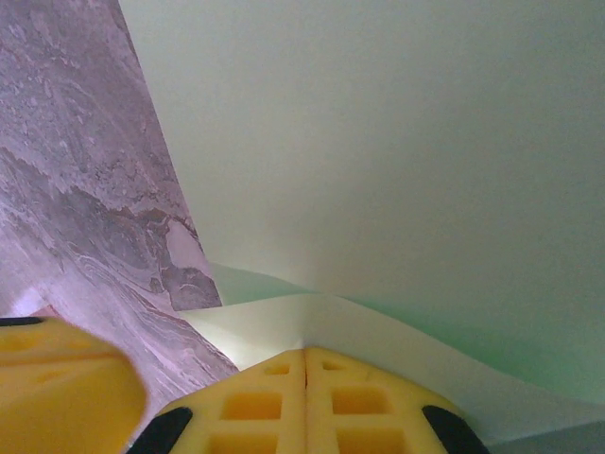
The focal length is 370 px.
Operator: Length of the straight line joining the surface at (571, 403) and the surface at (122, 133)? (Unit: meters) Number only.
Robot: 0.116
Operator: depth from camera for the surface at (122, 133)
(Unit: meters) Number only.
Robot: 0.103
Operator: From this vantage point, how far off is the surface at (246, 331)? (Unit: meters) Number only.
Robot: 0.106
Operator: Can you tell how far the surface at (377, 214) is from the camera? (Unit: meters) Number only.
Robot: 0.064
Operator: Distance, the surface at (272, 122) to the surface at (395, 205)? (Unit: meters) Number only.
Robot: 0.028
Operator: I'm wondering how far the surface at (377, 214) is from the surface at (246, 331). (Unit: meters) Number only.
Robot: 0.060
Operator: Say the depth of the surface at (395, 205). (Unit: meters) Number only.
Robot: 0.062
